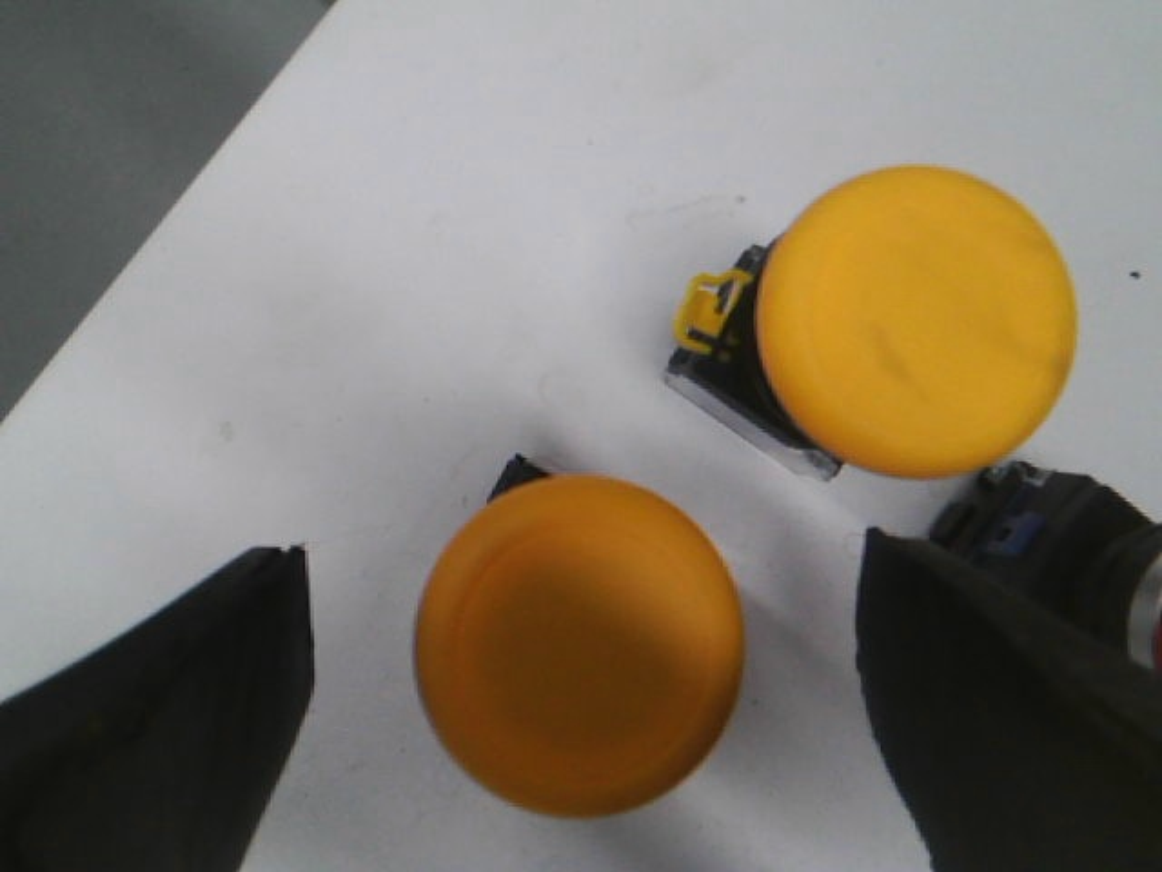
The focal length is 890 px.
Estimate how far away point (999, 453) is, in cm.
10.8
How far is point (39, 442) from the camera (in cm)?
17.3
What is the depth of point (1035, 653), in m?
0.079
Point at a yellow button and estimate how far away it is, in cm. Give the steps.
Location: (917, 317)
Edge pixels: (756, 322), (1075, 322)
Span in pixels = 1075 - 756 = 319 px
Real span ≈ 3.8 cm
Distance from the camera = focal length * real span / span in pixels = 890 * 3.8 / 319 = 10.6 cm
